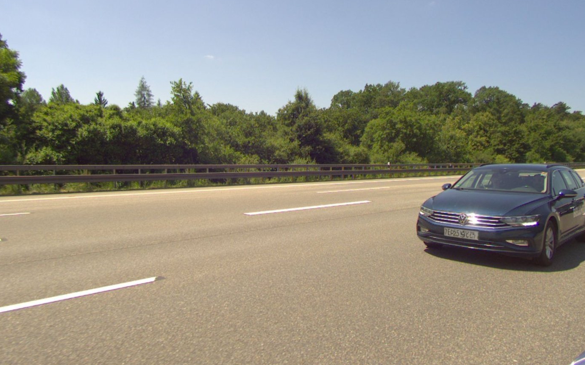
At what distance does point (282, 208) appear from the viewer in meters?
12.6

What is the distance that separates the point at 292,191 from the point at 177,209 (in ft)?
25.9

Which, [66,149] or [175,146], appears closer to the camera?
[66,149]

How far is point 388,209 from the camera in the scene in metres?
12.8

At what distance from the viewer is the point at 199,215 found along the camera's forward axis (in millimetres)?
10799

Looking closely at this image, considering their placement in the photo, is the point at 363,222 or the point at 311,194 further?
the point at 311,194

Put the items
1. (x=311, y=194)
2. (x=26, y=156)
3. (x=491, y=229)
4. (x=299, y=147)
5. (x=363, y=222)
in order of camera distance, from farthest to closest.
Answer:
(x=299, y=147), (x=26, y=156), (x=311, y=194), (x=363, y=222), (x=491, y=229)

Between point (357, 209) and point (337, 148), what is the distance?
26682mm

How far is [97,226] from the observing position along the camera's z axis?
864 cm

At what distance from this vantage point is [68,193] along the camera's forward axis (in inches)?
648

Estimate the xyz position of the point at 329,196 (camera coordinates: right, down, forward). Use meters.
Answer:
(1.42, 0.51, 16.80)

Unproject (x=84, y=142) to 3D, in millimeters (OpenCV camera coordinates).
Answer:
(-11207, -2055, 21468)

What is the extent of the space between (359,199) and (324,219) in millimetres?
5631

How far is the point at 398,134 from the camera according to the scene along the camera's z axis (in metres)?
52.9

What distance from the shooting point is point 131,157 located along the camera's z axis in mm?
24448

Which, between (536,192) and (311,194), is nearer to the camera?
(536,192)

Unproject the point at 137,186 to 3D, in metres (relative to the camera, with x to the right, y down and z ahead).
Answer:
(-7.36, 0.23, 19.37)

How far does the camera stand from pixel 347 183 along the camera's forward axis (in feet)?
85.4

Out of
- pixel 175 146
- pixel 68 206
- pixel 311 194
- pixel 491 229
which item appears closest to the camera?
pixel 491 229

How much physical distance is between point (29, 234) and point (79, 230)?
0.88 m

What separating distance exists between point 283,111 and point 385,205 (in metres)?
25.8

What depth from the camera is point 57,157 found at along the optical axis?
20771mm

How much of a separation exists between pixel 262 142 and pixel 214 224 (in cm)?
2586
